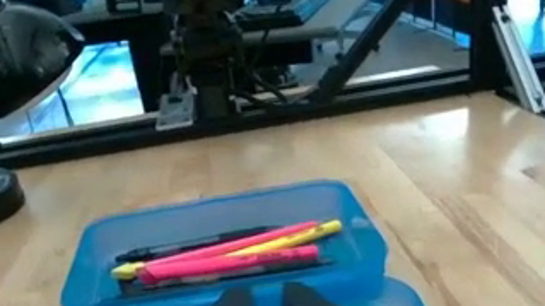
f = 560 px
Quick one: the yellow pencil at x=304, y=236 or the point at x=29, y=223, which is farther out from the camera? The point at x=29, y=223.
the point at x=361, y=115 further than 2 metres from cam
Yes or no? No.
